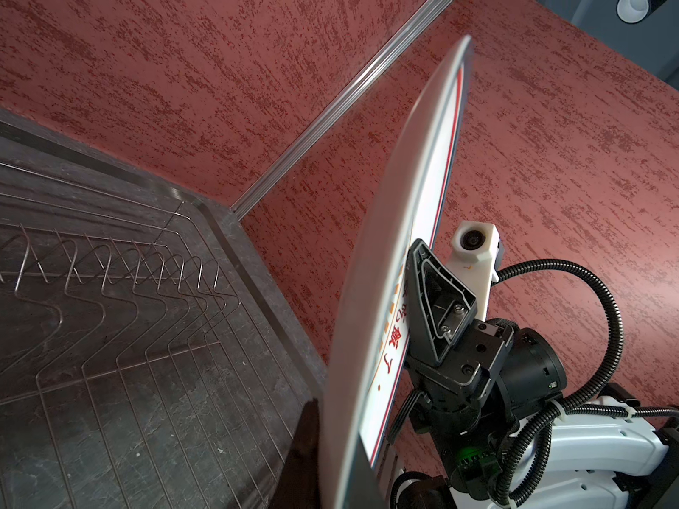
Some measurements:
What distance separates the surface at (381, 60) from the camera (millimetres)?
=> roughly 809 mm
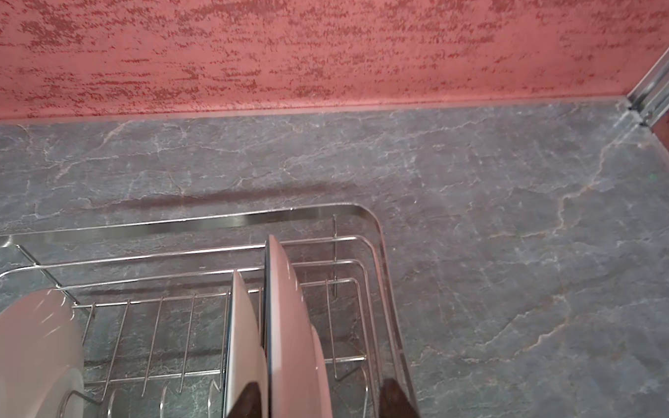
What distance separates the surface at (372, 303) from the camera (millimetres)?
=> roughly 317 mm
